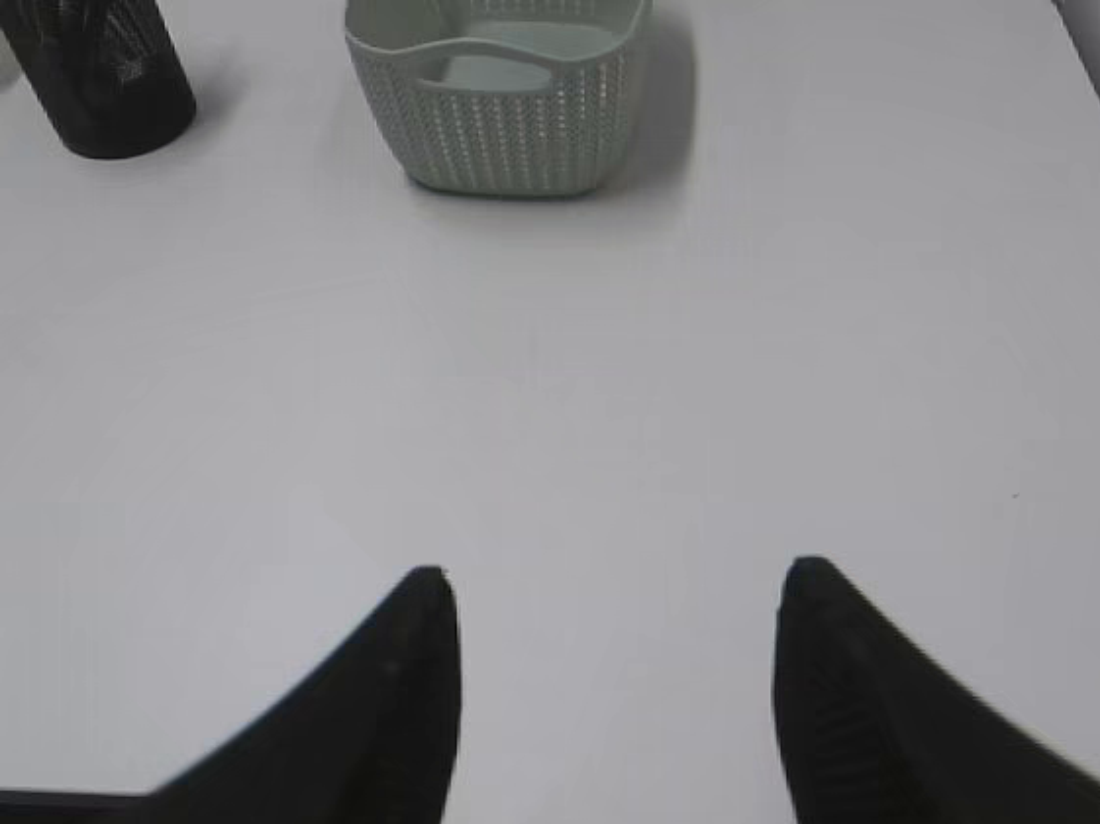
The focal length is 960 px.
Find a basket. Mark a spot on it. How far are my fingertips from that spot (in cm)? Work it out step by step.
Where the fingertips would meet: pixel (622, 637), depth ≈ 12.1 cm
Basket: pixel (499, 97), depth ≈ 46.4 cm
Ahead = object depth - fingertip depth = 46.4 - 12.1 = 34.3 cm
Right of the fingertips ≈ -6.3 cm
Down from the fingertips ≈ -18.8 cm
Distance = sqrt(ahead^2 + right^2 + down^2) = sqrt(34.3^2 + (-6.3)^2 + (-18.8)^2) = 39.6 cm
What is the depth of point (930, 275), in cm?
48.1
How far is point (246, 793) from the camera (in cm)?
7.2
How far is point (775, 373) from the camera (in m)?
0.443
